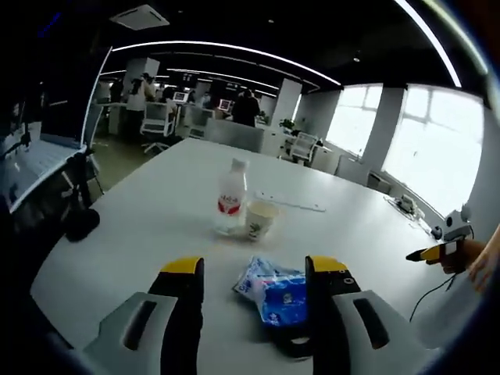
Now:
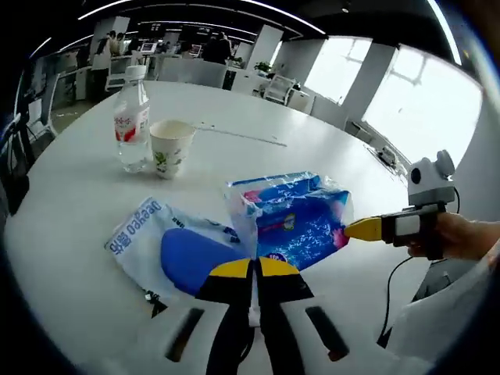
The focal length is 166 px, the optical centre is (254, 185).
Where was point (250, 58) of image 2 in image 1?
[274, 113]
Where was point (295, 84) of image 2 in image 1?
[318, 140]
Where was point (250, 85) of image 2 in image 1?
[277, 143]
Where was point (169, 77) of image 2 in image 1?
[212, 137]
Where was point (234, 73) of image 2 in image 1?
[262, 130]
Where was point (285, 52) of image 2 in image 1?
[305, 106]
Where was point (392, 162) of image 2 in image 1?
[410, 209]
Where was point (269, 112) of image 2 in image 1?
[306, 179]
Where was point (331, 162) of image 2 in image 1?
[359, 221]
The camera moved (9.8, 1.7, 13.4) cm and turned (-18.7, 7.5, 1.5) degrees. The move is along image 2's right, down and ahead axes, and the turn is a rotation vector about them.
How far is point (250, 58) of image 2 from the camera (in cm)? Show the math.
In image 1: (274, 113)
Lens distortion: too large to triangulate
Depth ≈ 428.4 cm
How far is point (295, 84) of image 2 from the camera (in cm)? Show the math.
In image 1: (318, 140)
Lens distortion: too large to triangulate
Depth ≈ 290.9 cm
